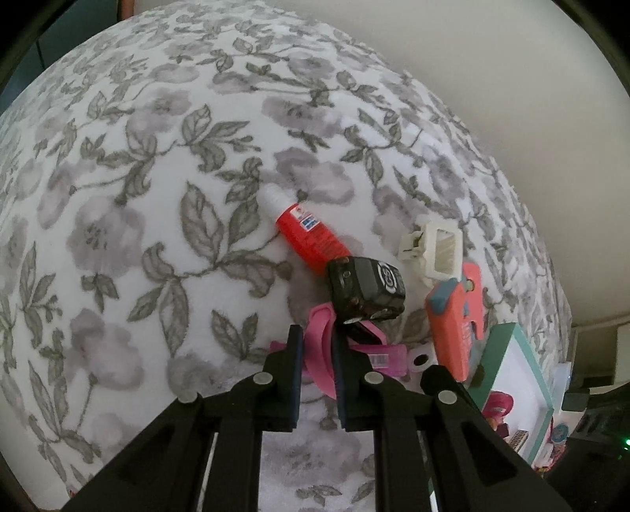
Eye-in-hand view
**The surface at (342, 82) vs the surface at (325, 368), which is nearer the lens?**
surface at (325, 368)

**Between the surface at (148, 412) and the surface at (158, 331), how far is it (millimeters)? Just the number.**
55

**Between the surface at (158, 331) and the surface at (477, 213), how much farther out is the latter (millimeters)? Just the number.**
116

